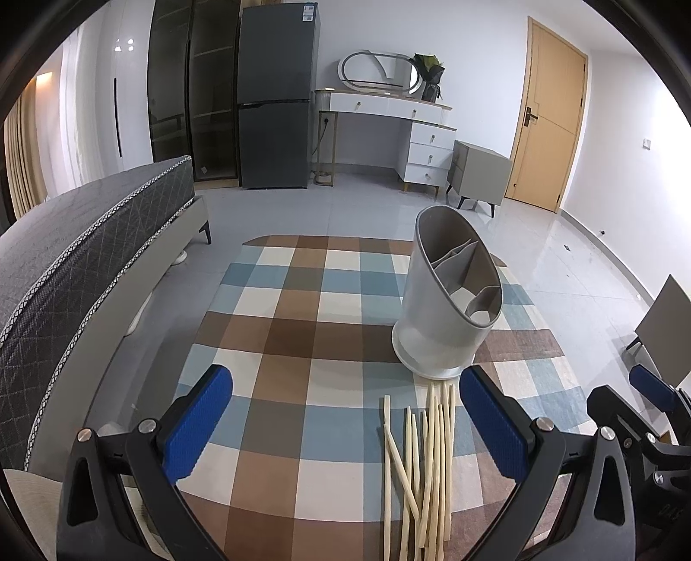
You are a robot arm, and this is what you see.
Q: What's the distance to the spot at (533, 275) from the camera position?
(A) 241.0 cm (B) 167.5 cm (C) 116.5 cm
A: C
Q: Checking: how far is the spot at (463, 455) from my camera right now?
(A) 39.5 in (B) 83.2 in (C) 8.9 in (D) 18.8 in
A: C
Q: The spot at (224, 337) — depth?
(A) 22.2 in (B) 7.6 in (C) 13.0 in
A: C
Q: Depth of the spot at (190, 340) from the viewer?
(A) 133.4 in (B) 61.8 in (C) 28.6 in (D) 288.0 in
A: C
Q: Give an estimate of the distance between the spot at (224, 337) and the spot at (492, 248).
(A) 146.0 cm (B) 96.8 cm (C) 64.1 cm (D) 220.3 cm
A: A
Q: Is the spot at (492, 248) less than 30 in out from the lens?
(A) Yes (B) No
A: B
